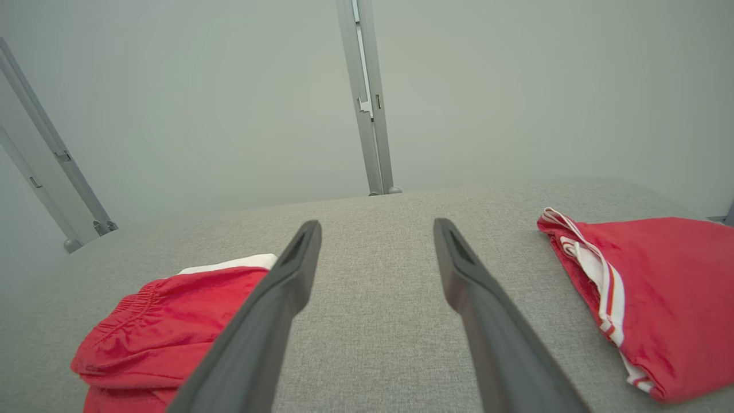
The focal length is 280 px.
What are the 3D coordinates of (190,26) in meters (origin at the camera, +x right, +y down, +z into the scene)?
(-0.382, -0.391, 0.595)

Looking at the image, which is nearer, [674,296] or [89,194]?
[674,296]

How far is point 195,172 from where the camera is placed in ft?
2.530

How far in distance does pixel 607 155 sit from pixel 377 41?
53.3cm

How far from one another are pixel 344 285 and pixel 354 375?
0.326 feet

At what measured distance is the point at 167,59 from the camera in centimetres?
63.6

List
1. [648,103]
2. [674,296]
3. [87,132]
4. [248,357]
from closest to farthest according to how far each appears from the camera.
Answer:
1. [248,357]
2. [674,296]
3. [648,103]
4. [87,132]

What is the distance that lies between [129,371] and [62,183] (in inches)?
37.94

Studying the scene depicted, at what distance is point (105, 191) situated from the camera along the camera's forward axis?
85.7 cm

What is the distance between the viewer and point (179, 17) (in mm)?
590

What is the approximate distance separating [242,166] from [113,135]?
1.282ft

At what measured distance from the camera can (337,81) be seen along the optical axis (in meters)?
0.598

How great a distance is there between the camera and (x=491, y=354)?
6.3cm

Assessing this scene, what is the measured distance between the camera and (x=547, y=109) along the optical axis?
552 millimetres

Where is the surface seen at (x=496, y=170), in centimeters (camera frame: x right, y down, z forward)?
(29.1, -7.8, 62.7)

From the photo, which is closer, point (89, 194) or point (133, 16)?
point (133, 16)

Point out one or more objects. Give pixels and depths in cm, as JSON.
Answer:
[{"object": "red shorts", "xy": [167, 327], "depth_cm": 25.0}]

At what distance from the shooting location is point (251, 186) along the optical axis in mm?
754
